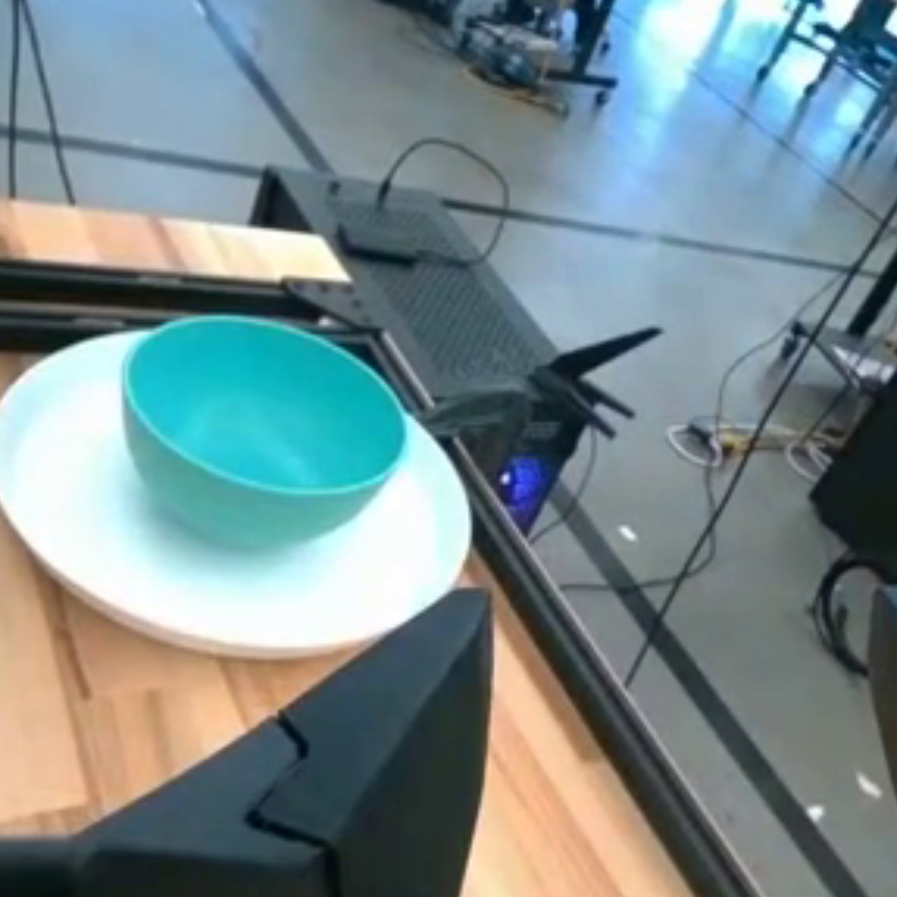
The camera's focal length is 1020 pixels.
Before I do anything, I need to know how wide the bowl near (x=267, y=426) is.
14.8cm

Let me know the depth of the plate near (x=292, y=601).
52.3cm

